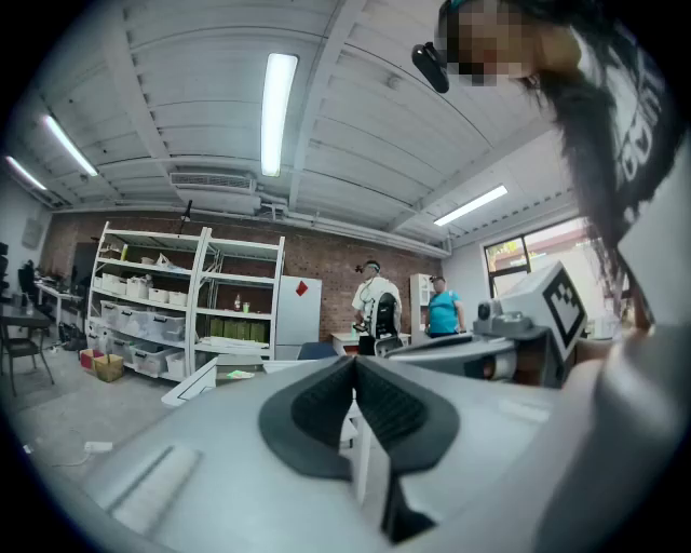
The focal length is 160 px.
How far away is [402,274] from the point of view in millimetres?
3450

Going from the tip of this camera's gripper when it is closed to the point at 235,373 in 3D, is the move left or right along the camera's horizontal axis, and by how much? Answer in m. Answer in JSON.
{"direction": "left", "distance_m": 0.539}

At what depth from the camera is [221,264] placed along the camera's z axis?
7.022 ft

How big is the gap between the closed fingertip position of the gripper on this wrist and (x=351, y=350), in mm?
2259

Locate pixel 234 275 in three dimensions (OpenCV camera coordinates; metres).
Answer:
(-1.315, -0.008, 1.680)

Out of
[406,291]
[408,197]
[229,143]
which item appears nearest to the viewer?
[229,143]

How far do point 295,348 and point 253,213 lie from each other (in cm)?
216.5

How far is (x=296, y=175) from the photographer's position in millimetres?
1798

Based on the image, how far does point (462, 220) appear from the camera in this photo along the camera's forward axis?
2.88 m

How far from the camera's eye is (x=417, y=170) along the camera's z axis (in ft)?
6.03

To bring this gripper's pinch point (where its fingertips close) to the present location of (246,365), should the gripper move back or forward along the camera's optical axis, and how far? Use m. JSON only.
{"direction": "forward", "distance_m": 0.576}

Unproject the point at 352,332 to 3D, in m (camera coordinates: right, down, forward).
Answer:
(0.074, 0.845, 2.399)

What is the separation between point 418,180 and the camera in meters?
2.03

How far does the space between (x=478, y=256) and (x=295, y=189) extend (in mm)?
4013

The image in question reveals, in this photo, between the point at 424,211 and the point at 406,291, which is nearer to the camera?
the point at 424,211

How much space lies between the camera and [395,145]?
1514 millimetres

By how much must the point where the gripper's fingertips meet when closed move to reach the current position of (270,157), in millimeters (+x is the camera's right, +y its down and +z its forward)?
(-762, -1224, 1185)

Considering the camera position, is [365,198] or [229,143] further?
[365,198]

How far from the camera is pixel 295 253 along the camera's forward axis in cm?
266.5

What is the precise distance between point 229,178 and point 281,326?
203.6cm

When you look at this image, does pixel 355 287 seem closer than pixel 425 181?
No

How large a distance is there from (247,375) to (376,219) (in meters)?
3.14

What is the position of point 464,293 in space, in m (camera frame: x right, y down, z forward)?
(2.825, 0.401, 3.431)

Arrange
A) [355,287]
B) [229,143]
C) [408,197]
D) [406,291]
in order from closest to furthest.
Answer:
[229,143] < [408,197] < [355,287] < [406,291]

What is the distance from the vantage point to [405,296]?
11.098ft

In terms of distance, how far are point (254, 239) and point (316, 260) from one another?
1118 mm

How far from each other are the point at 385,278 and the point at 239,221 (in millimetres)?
2929
